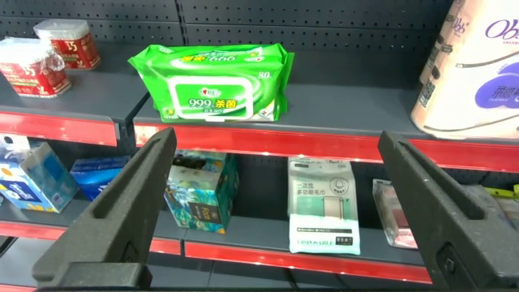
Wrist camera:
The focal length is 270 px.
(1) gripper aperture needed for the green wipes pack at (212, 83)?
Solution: I'd say 0.105 meters.
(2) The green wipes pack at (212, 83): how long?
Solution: My estimate is 0.193 meters.
